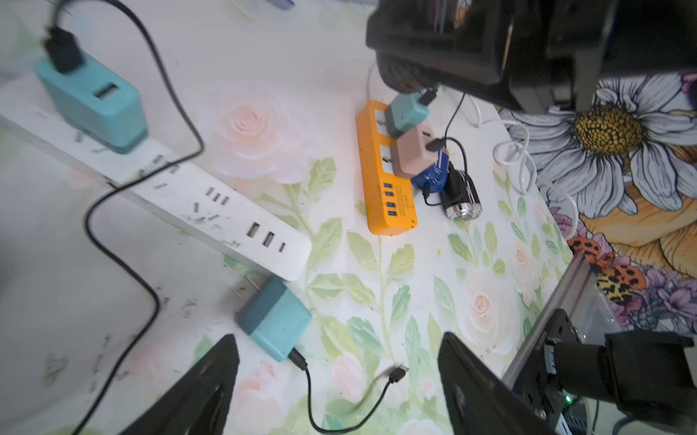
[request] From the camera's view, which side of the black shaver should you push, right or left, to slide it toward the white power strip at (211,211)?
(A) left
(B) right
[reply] B
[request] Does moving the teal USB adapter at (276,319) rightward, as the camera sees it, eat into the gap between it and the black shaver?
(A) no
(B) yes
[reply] B
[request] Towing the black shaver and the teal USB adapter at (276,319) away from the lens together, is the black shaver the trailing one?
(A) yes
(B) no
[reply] B
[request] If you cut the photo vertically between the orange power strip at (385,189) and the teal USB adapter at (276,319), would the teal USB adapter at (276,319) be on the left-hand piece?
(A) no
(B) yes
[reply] B
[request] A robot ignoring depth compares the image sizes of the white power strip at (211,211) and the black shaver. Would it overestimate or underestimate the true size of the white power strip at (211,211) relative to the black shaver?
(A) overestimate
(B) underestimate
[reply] A
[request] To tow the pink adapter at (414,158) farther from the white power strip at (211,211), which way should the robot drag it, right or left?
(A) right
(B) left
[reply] A
